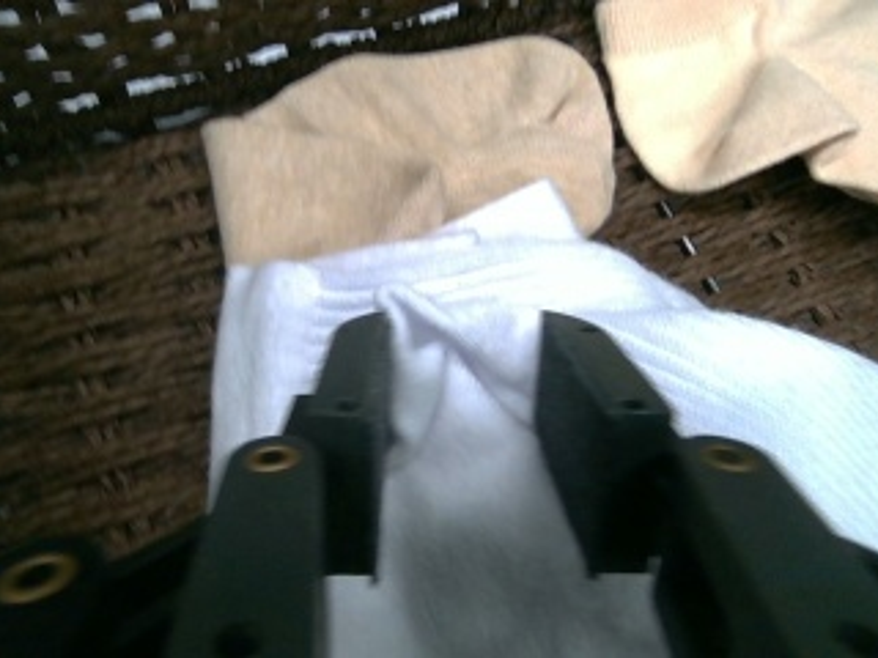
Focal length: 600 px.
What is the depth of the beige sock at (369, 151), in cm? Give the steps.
Real size: about 10.4 cm
Edges: (212, 166), (611, 130)
Apparent size = sqrt((611 - 212)^2 + (166 - 130)^2) = 401 px
Distance = focal length * real size / apparent size = 600 * 10.4 / 401 = 15.6 cm
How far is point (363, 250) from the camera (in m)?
0.12
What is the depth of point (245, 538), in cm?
5.6
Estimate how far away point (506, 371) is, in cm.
10.5
